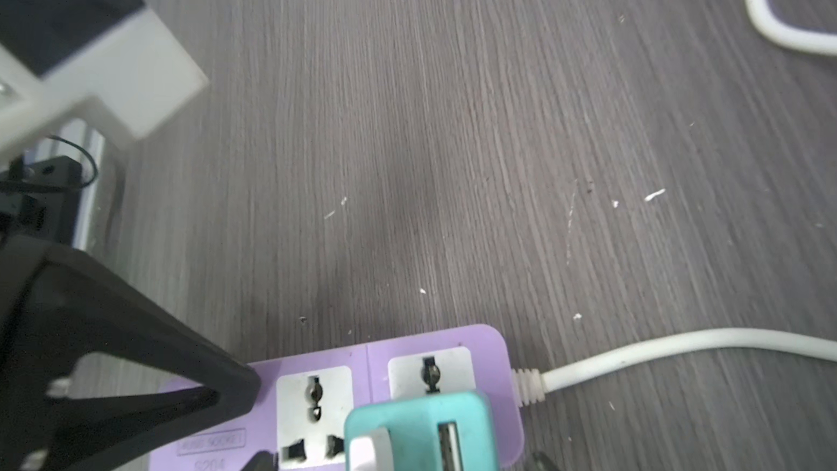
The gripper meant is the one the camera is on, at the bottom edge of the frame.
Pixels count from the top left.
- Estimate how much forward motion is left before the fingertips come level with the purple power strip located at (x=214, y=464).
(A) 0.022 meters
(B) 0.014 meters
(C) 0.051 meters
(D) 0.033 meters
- D
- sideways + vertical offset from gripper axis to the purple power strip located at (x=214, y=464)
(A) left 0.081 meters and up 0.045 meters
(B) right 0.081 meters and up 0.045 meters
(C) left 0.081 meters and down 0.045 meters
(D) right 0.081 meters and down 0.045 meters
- C
